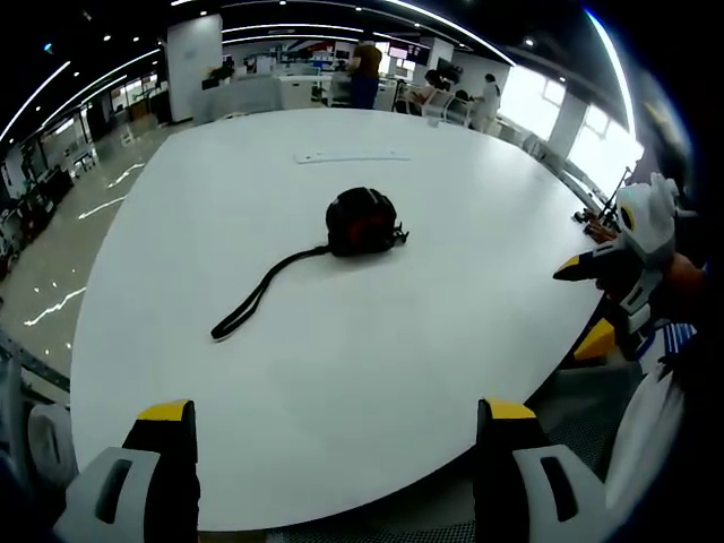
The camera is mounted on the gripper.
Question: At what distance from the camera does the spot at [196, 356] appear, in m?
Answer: 0.214

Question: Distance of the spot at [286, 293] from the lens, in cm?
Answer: 27.5

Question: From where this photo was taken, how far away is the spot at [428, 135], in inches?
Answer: 30.2

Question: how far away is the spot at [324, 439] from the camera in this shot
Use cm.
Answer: 18.7

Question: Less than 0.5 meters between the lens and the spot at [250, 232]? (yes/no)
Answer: yes

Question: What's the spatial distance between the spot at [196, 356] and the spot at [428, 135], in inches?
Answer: 39.1

